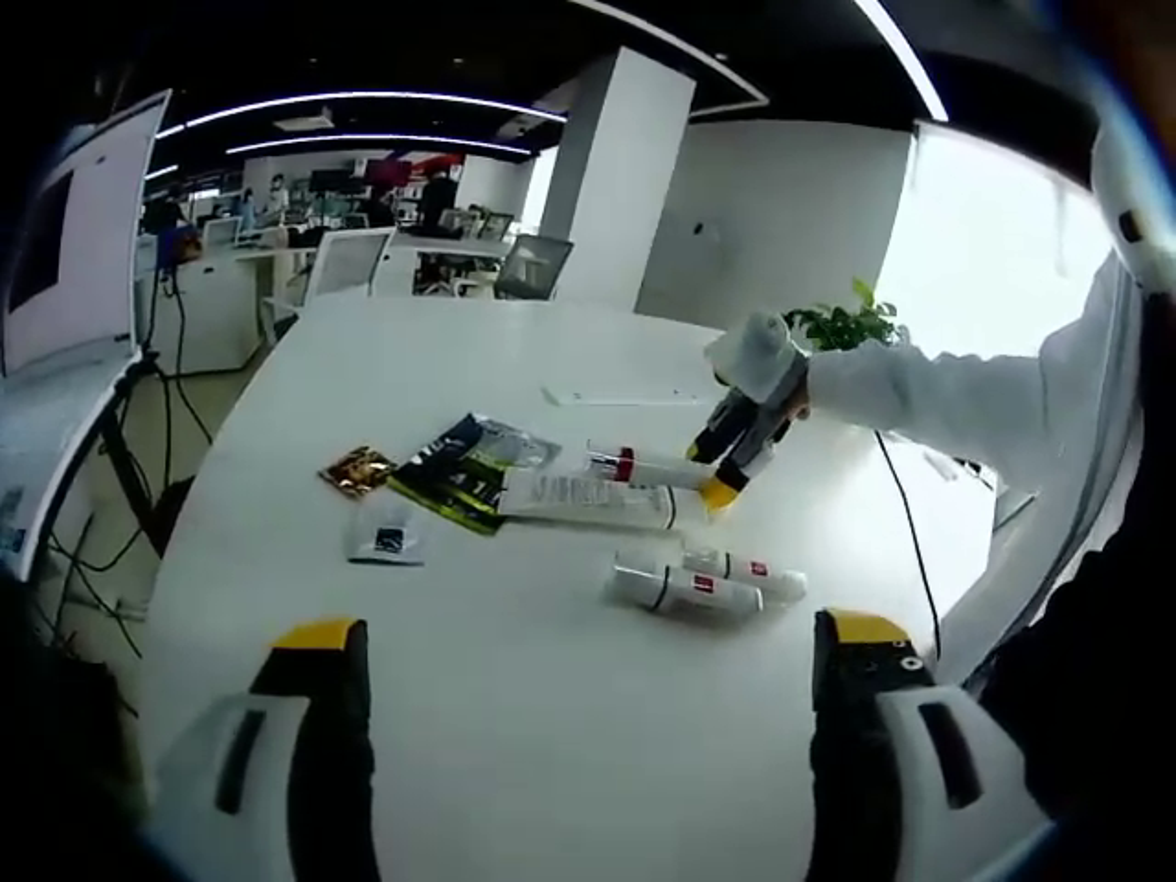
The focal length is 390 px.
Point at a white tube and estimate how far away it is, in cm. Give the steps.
Location: (533, 495)
Edge pixels: (503, 491), (704, 510)
Span in pixels = sqrt((704 - 503)^2 + (510 - 491)^2) = 202 px
Real span ≈ 18.4 cm
Depth = focal length * real span / span in pixels = 390 * 18.4 / 202 = 35.5 cm
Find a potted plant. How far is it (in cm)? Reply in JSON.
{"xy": [831, 326], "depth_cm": 90.0}
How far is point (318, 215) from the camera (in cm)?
310.9
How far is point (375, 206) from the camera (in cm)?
328.8
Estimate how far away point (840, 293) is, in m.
2.112
